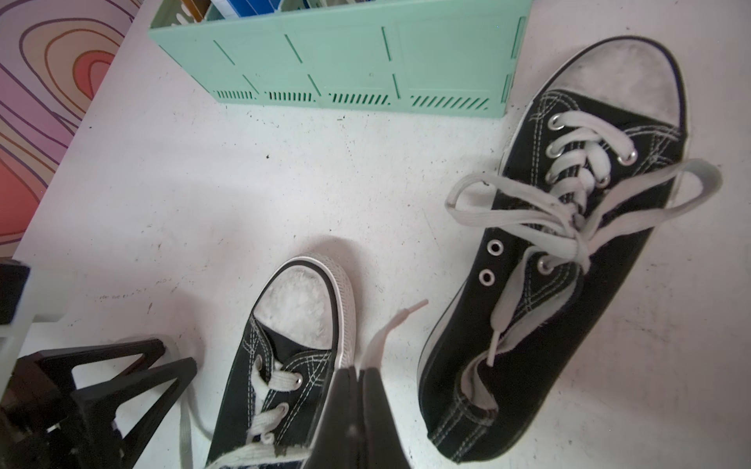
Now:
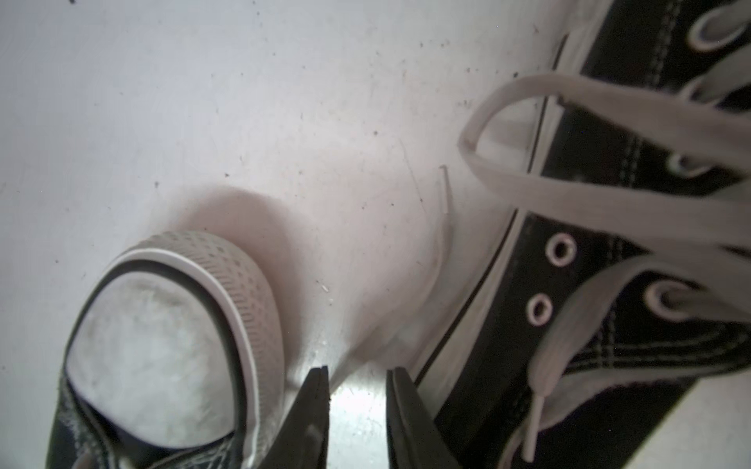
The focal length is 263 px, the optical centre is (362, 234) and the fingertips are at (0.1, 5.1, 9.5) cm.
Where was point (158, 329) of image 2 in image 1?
[303, 289]
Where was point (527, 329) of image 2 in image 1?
[481, 287]
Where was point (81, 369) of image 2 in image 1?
[264, 313]
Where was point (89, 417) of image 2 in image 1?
[265, 335]
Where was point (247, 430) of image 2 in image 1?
[337, 352]
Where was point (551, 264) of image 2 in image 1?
[491, 254]
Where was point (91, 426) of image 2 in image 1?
[265, 340]
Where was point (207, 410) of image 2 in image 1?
[321, 331]
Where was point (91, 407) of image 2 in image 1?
[266, 331]
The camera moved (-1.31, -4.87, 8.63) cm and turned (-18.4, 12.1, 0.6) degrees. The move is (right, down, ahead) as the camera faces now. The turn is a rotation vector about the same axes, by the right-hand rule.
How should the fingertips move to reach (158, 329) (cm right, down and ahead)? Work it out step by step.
Same point in image 1: (303, 289)
Lens distortion: small
Without the rotation = (303, 289) rotated by (18.4, -12.1, -0.6) degrees = (242, 205)
Parallax in y = 205 - 329 = -124 px
Pixels from centre = 205 - 234 = -29 px
Depth = (focal length · move down - pixels from centre · move ahead) / parallax = (263 · (-4.87) - (-29) · 8.63) / (-124) = (-1280.81 - (-250.27)) / (-124) = -1030.54 / (-124) = 8.3 cm
Right of the camera ≈ -6.5 cm
Down from the camera ≈ 2.8 cm
From the fingertips = (right, down, depth) - fingertips = (-6.5, 2.8, 8.3) - (0.1, 5.1, 9.5) = (-6.6, -2.3, -1.2) cm
If I closed now, would that point be between the fingertips? no
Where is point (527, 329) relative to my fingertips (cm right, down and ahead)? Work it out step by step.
Same point in image 1: (481, 287)
Lens distortion: small
Without the rotation = (481, 287) rotated by (18.4, -12.1, -0.6) degrees = (418, 200)
Parallax in y = 200 - 329 = -129 px
Pixels from centre = 200 - 234 = -34 px
Depth = (focal length · move down - pixels from centre · move ahead) / parallax = (263 · (-4.87) - (-34) · 8.63) / (-129) = (-1280.81 - (-293.42)) / (-129) = -987.39 / (-129) = 7.7 cm
Right of the camera ≈ 4.8 cm
Down from the camera ≈ 2.6 cm
From the fingertips = (right, down, depth) - fingertips = (4.8, 2.6, 7.7) - (0.1, 5.1, 9.5) = (4.7, -2.5, -1.8) cm
If I closed now, would that point be between the fingertips? no
